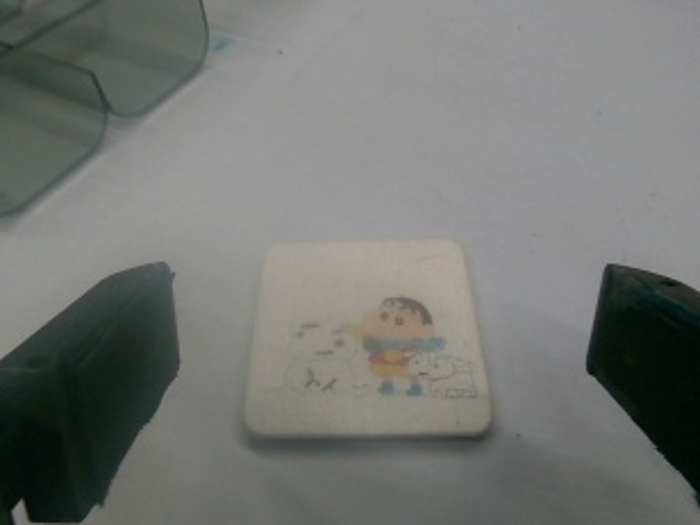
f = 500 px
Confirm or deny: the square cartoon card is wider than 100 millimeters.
No
